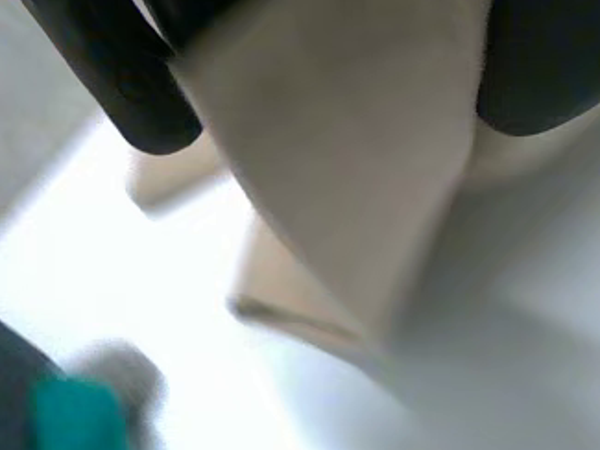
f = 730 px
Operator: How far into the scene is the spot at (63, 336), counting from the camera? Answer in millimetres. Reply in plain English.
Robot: It's about 431 mm away.
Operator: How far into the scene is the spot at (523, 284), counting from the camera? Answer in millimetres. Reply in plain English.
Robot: It's about 252 mm away.
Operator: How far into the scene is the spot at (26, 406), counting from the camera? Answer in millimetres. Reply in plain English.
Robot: It's about 263 mm away.
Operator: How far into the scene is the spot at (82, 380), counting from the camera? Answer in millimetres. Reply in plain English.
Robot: It's about 286 mm away.
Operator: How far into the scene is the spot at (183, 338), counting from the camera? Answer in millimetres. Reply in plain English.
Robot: It's about 348 mm away.
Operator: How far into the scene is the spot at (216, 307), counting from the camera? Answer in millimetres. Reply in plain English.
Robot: It's about 348 mm away.
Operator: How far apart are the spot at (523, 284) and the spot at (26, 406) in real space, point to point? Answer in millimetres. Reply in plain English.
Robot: I'd say 178 mm.
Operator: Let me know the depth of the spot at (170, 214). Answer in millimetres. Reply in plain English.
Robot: Maybe 443 mm.
